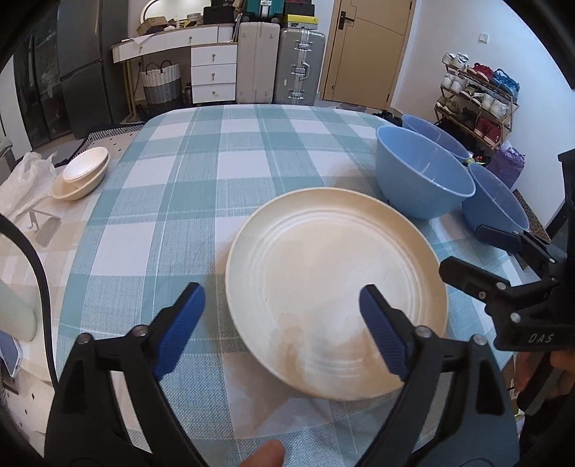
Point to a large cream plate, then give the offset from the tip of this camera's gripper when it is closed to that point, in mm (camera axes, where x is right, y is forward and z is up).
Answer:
(334, 283), offset (60, 109, -31)

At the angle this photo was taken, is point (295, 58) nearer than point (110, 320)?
No

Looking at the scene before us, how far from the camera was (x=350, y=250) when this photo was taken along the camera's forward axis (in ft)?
0.872

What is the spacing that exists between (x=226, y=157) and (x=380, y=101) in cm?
327.3

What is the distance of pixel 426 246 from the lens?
231 millimetres

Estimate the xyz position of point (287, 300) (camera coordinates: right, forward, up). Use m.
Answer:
(0.007, 0.223, -0.078)

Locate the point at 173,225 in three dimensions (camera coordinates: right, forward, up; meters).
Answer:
(-0.151, 0.283, 0.000)

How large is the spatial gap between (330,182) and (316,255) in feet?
0.574

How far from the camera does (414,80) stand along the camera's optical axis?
216.2cm

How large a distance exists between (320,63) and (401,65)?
1633 millimetres

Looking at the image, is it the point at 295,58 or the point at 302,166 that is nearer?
the point at 302,166

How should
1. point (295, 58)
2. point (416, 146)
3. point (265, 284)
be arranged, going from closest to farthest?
point (265, 284) → point (416, 146) → point (295, 58)

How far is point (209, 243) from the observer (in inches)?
10.70

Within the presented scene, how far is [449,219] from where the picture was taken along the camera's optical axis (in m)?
0.362

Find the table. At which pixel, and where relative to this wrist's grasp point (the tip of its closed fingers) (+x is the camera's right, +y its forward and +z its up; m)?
[251,150], offset (-0.060, 0.302, 0.188)

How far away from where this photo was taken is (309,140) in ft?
1.611

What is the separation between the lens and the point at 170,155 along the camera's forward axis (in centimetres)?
39.7

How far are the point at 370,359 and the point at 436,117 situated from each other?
2.914 metres

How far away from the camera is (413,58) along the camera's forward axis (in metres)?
2.018

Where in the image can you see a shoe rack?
(478,97)
